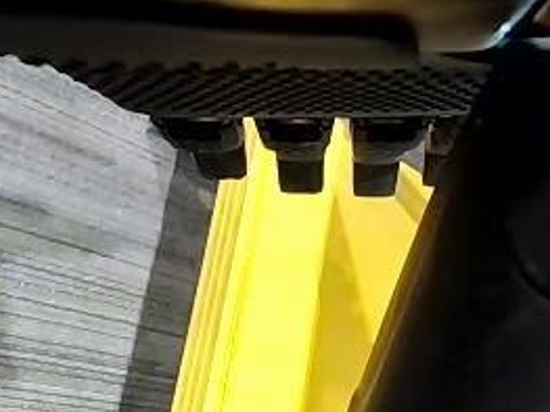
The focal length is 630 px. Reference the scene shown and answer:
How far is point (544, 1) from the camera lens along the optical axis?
2.27 inches

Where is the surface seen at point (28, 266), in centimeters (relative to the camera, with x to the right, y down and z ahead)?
(-22.9, 5.9, 62.7)

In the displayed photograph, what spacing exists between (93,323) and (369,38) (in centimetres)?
63.8

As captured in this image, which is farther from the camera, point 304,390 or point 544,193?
point 304,390

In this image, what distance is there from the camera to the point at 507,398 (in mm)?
74

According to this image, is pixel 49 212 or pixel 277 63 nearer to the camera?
pixel 277 63

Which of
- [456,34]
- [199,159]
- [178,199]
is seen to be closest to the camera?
[456,34]

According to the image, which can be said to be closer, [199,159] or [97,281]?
[199,159]

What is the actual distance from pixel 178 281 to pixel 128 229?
8.0cm

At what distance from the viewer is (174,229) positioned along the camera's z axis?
0.72m

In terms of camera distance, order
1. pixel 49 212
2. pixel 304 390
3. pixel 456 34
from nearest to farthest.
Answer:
pixel 456 34, pixel 304 390, pixel 49 212

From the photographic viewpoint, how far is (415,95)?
0.278 ft

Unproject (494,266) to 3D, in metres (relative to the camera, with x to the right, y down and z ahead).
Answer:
(0.025, 0.007, 0.071)

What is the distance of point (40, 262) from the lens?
63.3 cm

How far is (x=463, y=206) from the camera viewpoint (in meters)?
0.07

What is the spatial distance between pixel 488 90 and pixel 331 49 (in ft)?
0.07

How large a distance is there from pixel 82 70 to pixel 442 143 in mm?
87

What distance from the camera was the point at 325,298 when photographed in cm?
58.5

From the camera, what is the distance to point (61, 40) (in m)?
0.07

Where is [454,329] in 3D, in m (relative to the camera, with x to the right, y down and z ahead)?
(0.022, 0.016, 0.076)

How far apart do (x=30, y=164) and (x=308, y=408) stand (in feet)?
1.15

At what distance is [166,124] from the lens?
14.4 cm

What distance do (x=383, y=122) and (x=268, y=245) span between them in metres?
0.41
